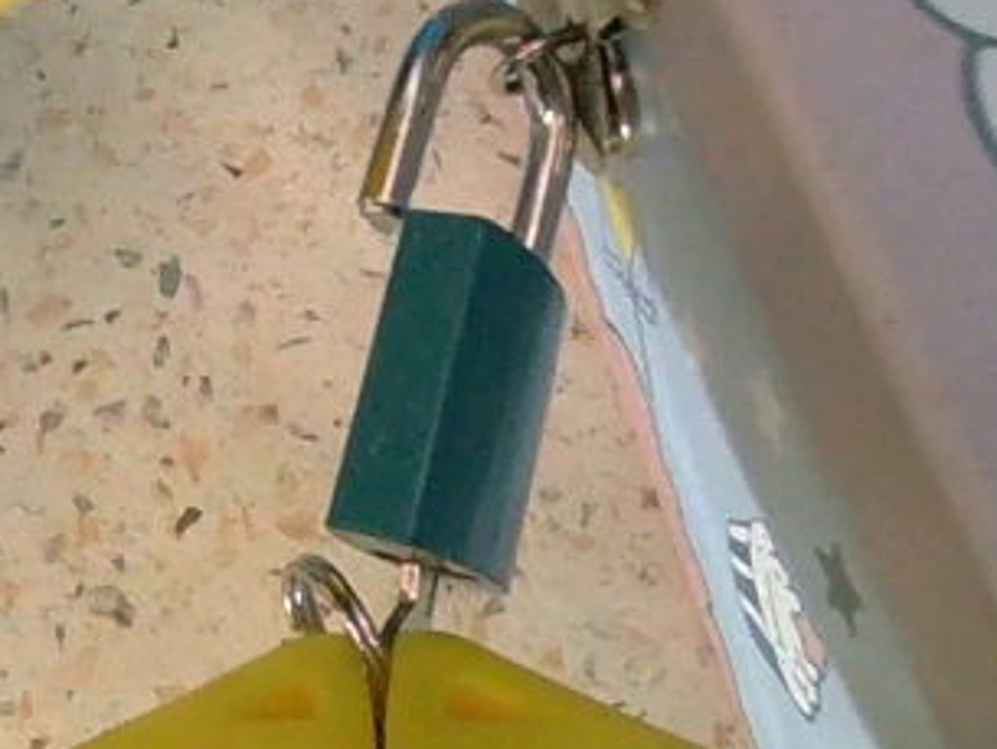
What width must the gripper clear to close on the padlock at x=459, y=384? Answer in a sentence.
The real width of the padlock at x=459, y=384 is roughly 1.4 cm.
